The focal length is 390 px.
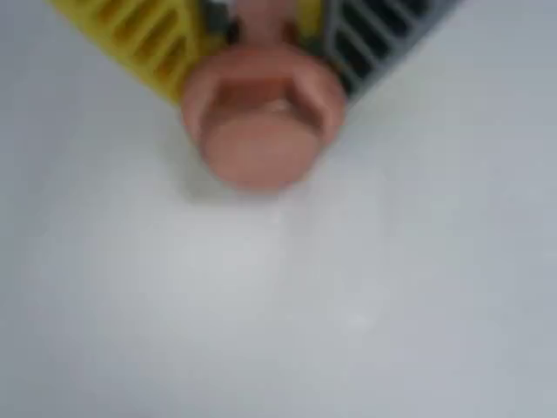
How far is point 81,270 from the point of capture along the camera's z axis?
12.6 centimetres

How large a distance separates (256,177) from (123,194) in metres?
0.052

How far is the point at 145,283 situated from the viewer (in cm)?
13.5

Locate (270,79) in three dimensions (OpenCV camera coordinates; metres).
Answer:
(-0.002, -0.027, 0.081)

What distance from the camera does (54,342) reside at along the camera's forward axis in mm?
131

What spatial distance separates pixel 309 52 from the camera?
0.297ft

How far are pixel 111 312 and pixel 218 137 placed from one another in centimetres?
8.5

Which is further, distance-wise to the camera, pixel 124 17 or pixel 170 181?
pixel 170 181

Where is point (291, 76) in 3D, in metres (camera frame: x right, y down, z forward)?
(0.003, -0.027, 0.081)

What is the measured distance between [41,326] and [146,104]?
7.9 cm

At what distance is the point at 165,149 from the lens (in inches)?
4.79

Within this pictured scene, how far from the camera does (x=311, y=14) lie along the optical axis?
8.5cm

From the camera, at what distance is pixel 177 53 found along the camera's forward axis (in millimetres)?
92

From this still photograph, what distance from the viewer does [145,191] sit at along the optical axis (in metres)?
0.124

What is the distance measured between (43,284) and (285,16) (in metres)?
0.106

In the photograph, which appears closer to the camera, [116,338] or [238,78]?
[238,78]

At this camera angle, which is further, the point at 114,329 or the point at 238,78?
the point at 114,329

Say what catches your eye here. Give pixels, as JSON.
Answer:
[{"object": "bolt", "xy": [262, 144]}]
